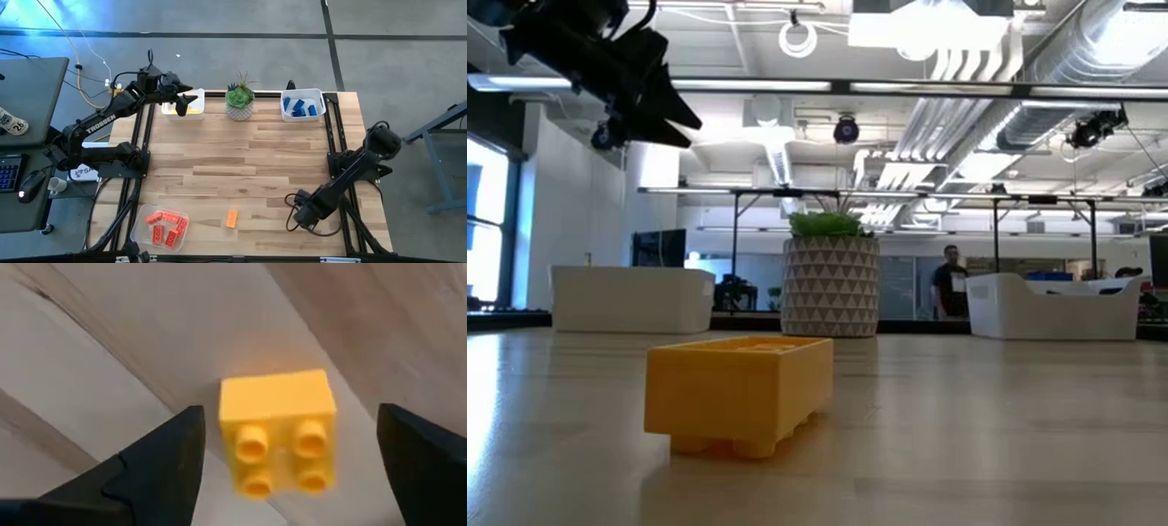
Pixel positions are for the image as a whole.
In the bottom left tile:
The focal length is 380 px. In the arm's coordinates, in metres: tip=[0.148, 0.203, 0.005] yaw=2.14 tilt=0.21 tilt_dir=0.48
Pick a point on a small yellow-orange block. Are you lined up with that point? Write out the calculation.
Small yellow-orange block: at (275, 433)
Spot straight below the gripper: (295, 419)
Error right in the image: about -0.006 m
Error up in the image: about 0.000 m
Image right, in the arm's axes = (cos(yaw), sin(yaw)) = (cos(2.14), sin(2.14)) = (-0.539, 0.842)
Image up, in the arm's axes = (-sin(yaw), cos(yaw)) = (-0.842, -0.539)
Move = error right * image right + error up * image up = -0.006 * (-0.539, 0.842) + 0.000 * (-0.842, -0.539) = (0.003, -0.005) m
New position = tip + move = (0.148, 0.203) + (0.003, -0.005) = (0.151, 0.198) m
Distance to move = sqrt(0.003^2 + (-0.005)^2) = 0.006 m
Lined up (within 0.02 m)? 0.006 < 0.02, so yes
